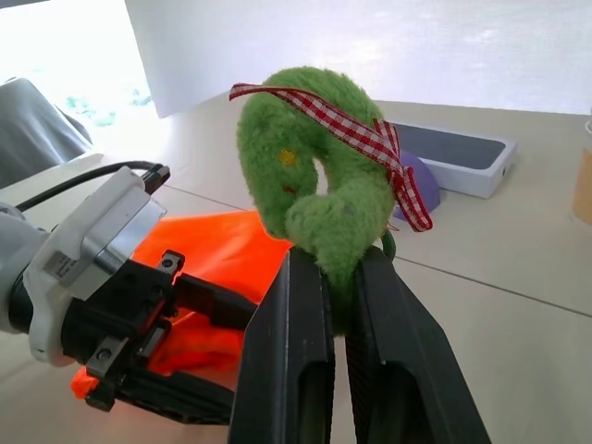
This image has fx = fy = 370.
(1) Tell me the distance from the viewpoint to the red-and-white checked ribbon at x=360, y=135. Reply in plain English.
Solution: The picture puts the red-and-white checked ribbon at x=360, y=135 at a depth of 9.0 cm.
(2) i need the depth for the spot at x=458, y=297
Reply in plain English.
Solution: From the look of it, the spot at x=458, y=297 is 26.8 cm from the camera.
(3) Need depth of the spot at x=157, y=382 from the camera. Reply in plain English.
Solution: Seen from the camera, the spot at x=157, y=382 lies at a depth of 17.0 cm.
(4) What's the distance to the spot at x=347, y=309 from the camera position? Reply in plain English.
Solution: From the look of it, the spot at x=347, y=309 is 7.7 cm from the camera.
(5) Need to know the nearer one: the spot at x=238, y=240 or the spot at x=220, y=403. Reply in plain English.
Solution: Of the two, the spot at x=238, y=240 and the spot at x=220, y=403, the one nearest the camera is the spot at x=220, y=403.
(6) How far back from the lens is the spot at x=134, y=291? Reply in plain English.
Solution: The picture puts the spot at x=134, y=291 at a depth of 18.9 cm.
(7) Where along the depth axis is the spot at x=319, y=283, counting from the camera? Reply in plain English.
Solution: The z-distance from the camera to the spot at x=319, y=283 is 7.1 cm.
